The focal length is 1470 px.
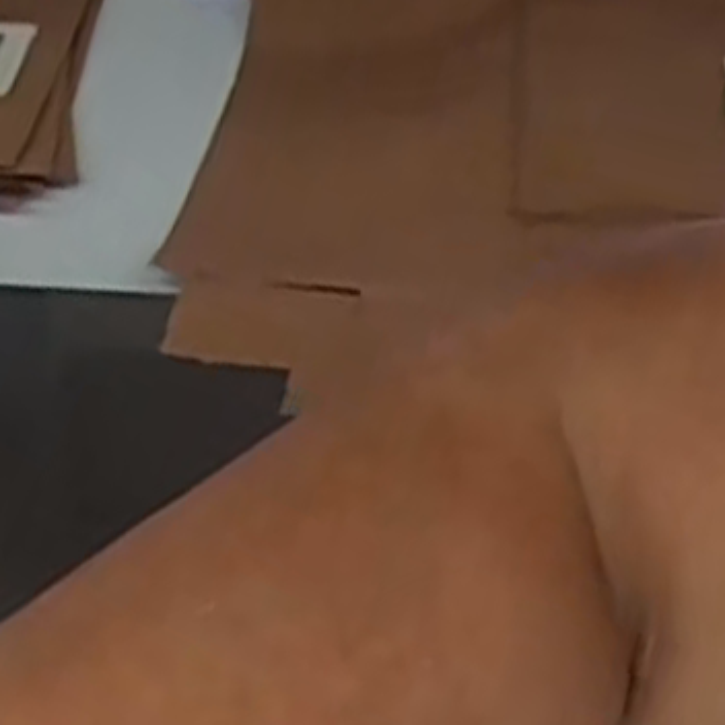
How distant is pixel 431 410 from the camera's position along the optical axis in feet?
0.894

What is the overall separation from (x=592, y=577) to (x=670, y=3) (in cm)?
42.6

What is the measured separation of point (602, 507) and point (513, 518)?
0.058ft

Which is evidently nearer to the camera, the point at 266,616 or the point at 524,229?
the point at 266,616

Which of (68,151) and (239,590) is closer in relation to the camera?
(239,590)

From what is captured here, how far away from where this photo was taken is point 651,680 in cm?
28.6

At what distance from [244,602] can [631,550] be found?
71 mm

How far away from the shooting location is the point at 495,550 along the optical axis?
0.263 metres

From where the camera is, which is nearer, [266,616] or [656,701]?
[266,616]

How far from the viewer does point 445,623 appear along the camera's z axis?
26.0 cm

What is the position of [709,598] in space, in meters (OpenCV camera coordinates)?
(0.061, 0.041, 0.260)

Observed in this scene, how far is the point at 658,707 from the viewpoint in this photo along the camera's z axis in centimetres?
28.9

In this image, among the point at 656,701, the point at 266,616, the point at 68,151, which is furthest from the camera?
the point at 68,151

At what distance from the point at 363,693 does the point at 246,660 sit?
2.1 cm

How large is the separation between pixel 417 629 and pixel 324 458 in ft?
0.116

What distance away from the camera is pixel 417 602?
0.258 m

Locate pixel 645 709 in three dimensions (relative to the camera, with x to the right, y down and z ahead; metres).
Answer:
(0.056, 0.069, 0.292)

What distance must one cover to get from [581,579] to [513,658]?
19 mm

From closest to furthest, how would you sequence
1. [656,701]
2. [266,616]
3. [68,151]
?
1. [266,616]
2. [656,701]
3. [68,151]

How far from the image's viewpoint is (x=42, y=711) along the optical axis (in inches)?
9.93

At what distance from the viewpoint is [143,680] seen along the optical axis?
0.253m

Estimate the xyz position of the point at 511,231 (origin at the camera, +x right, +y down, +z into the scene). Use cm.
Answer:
(5.3, -4.7, 52.8)

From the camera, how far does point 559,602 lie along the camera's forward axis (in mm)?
270
